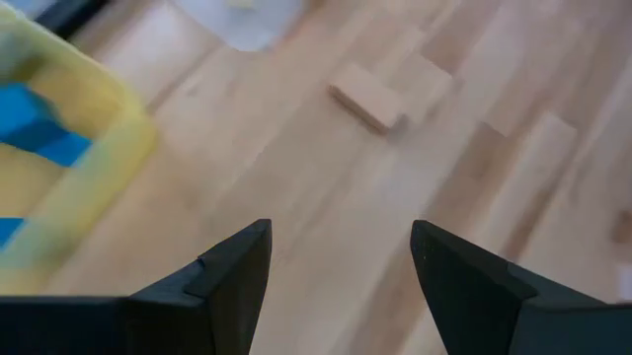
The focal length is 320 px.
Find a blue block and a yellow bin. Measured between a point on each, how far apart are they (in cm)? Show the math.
Blue block: at (32, 129), depth ≈ 21.0 cm
Yellow bin: at (123, 137), depth ≈ 20.5 cm
Gap in the image plane ≈ 6.5 cm
Depth gap = 21.0 − 20.5 = 0.5 cm
Total distance = √(gap in the image plane² + depth gap²) = √(6.5² + 0.5²) = 6.5 cm
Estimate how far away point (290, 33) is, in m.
0.284
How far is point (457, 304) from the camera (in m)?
0.080
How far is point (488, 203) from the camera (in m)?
0.268
